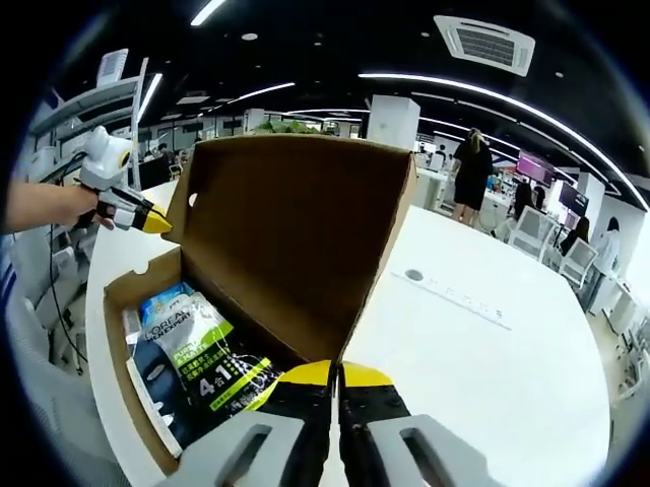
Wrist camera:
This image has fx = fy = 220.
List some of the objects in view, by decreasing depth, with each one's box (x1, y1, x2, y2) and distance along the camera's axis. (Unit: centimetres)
- white office chair: [414, 153, 429, 168], 455.4 cm
- white power strip: [391, 269, 512, 331], 42.9 cm
- blue plastic packet: [139, 282, 194, 328], 22.4 cm
- brown cardboard box: [105, 135, 415, 475], 16.0 cm

